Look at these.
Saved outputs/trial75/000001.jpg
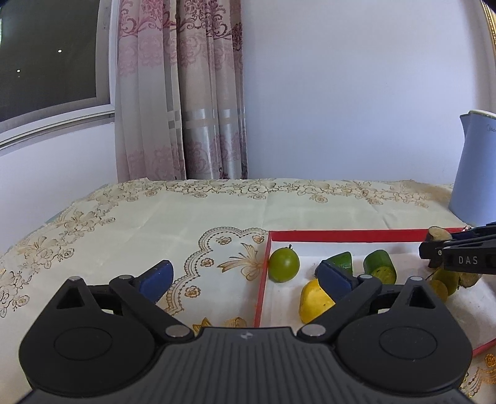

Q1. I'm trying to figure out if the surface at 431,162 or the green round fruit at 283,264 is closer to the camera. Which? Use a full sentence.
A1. Comparing how far the surface at 431,162 and the green round fruit at 283,264 are from the camera, the nearer is the green round fruit at 283,264.

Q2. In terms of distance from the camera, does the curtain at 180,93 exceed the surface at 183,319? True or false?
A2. true

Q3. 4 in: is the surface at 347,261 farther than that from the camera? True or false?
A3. true

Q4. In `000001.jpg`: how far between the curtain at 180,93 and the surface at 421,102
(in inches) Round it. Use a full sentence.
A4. The curtain at 180,93 and the surface at 421,102 sit about 43 in from each other.

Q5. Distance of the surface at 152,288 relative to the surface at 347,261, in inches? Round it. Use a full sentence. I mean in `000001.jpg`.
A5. The surface at 347,261 and the surface at 152,288 are 7 in apart.

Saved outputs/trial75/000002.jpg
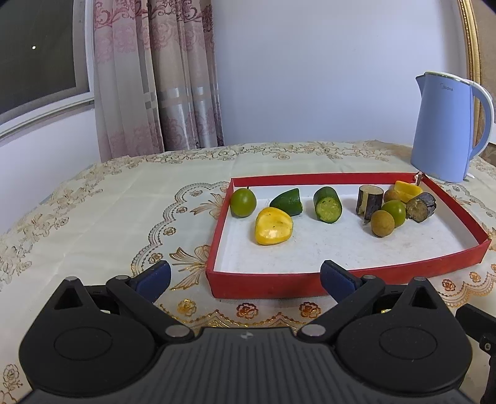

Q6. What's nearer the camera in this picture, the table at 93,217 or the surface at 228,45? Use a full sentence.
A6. Of the table at 93,217 and the surface at 228,45, the lower depth value goes to the table at 93,217.

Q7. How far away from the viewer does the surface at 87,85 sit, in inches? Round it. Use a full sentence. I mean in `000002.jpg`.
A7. Along the camera's viewing axis, the surface at 87,85 is 27 in out.

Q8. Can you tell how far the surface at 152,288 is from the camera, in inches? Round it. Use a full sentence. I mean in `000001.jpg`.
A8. The range from the camera to the surface at 152,288 is 4 in.

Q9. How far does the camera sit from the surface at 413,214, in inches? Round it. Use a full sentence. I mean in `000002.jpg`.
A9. The photo places the surface at 413,214 at a depth of 10 in.

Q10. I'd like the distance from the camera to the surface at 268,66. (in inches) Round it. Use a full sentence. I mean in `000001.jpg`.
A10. Seen from the camera, the surface at 268,66 lies at a depth of 41 in.

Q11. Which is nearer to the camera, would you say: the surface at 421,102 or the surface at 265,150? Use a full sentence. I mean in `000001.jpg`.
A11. Between the surface at 421,102 and the surface at 265,150, the one more in the foreground is the surface at 421,102.

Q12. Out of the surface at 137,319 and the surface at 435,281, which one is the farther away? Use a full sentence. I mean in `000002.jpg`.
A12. Of the surface at 137,319 and the surface at 435,281, the more remote from the camera is the surface at 435,281.

